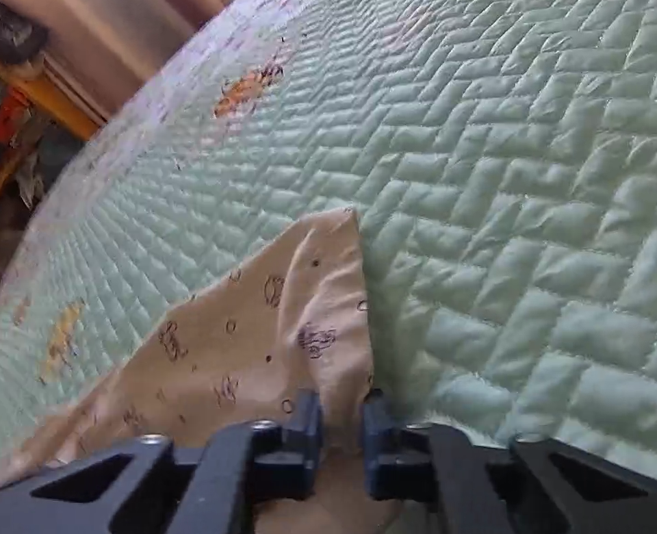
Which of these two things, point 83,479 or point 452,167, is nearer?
point 83,479

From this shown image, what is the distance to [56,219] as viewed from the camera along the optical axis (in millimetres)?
1111

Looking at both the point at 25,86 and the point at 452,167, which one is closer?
the point at 452,167

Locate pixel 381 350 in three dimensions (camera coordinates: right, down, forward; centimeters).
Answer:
(1.9, 3.0, 17.8)

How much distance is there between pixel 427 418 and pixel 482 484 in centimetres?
8.0

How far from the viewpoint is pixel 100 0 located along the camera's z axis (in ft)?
6.320

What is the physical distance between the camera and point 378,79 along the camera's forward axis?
12.36 inches

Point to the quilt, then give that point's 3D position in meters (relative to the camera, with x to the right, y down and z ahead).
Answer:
(649, 177), at (0.103, -0.030, 0.139)

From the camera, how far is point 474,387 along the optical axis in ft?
0.474

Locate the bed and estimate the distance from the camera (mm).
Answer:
(616,177), 149 mm

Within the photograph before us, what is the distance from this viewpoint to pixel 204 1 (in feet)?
6.568

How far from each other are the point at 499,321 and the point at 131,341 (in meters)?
0.271

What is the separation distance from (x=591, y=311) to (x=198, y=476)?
11.3 cm

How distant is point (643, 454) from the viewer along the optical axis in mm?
98

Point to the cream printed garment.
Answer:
(265,335)

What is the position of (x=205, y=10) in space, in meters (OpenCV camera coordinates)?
(-0.555, -1.148, 2.032)

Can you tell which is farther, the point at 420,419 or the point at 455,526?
the point at 420,419

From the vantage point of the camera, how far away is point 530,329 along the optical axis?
5.60 inches

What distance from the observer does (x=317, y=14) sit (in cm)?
53.6

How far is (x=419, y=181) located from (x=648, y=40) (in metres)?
0.123
